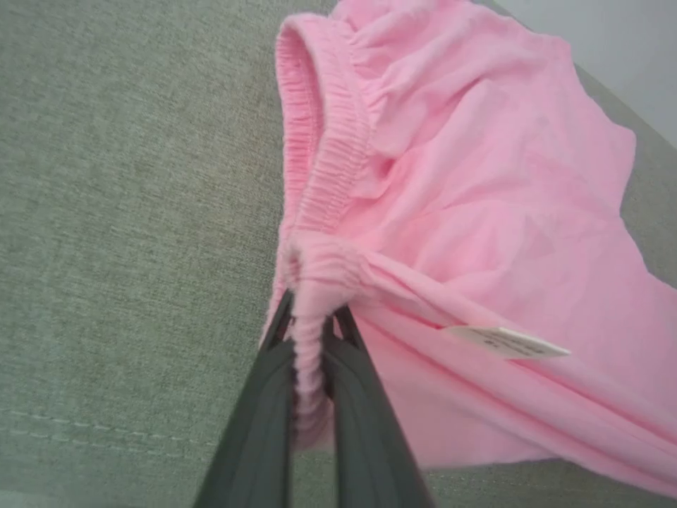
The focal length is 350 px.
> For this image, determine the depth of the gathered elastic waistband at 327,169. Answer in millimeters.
132 mm
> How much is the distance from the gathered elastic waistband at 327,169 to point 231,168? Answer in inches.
1.6 in
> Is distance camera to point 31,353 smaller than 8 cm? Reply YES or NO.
NO
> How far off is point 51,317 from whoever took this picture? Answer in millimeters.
107 mm
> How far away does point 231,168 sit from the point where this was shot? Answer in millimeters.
140 mm
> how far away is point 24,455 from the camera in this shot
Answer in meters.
0.098 m
